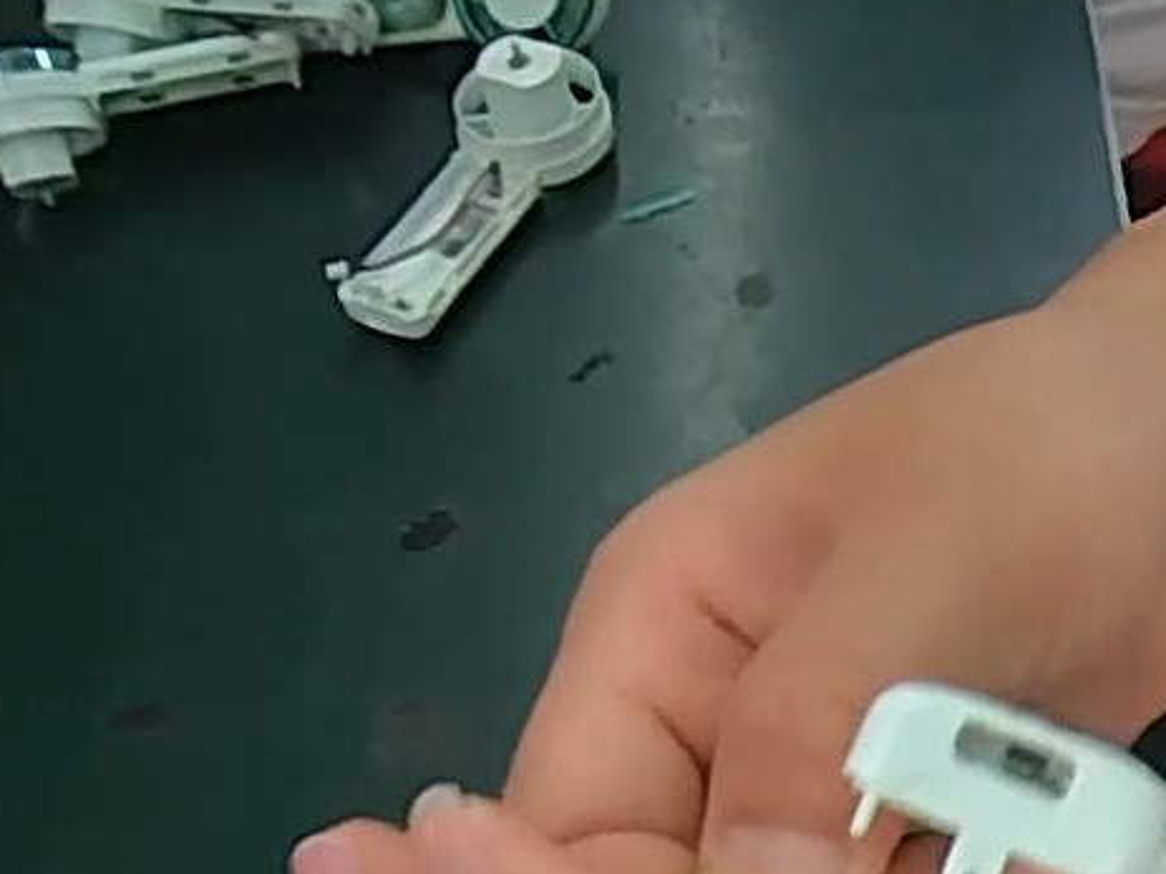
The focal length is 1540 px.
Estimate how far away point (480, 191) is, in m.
0.371
